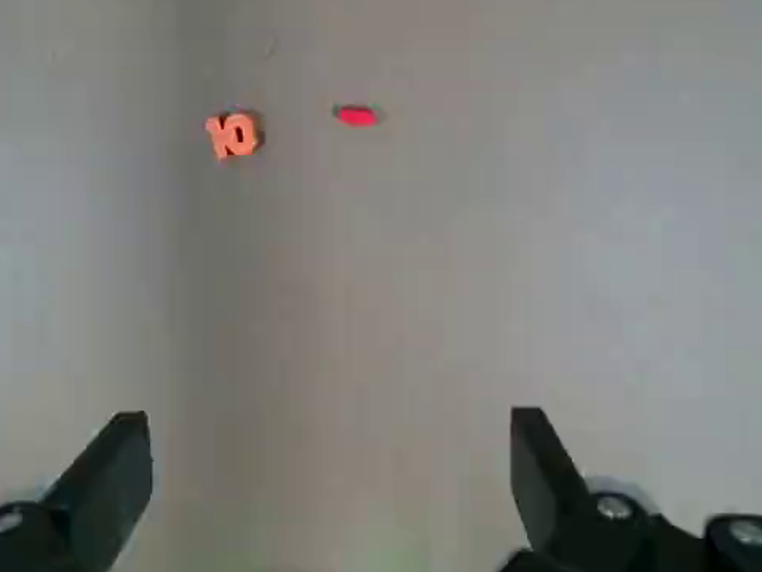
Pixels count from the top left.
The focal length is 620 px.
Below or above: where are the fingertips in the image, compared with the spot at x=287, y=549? above
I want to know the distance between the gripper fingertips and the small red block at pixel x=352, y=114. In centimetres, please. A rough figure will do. 41
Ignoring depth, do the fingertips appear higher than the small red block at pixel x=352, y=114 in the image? no
